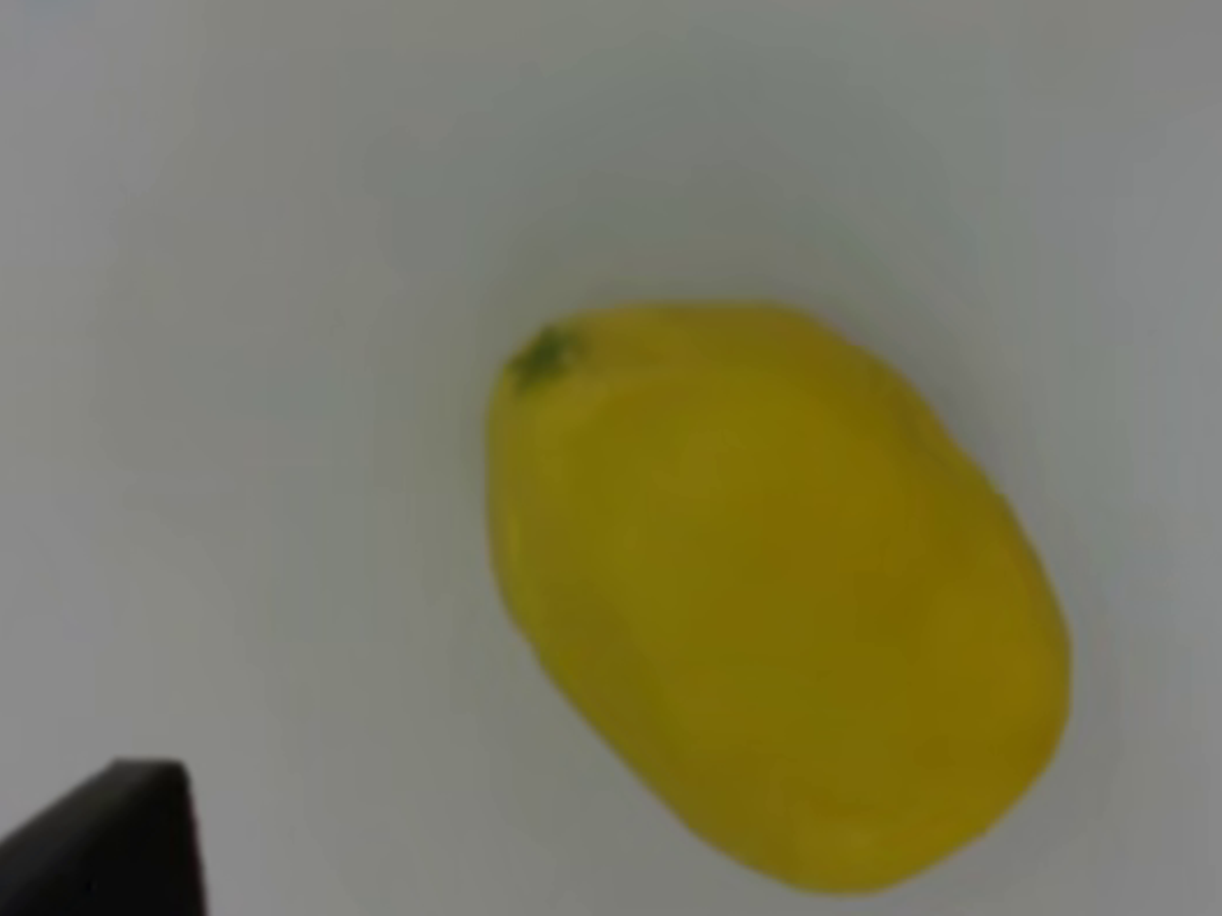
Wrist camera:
* **the yellow lemon measured length:** 8.5 centimetres
* **the yellow lemon physical width:** 6.0 centimetres
* **the yellow lemon range from camera:** 16.4 centimetres
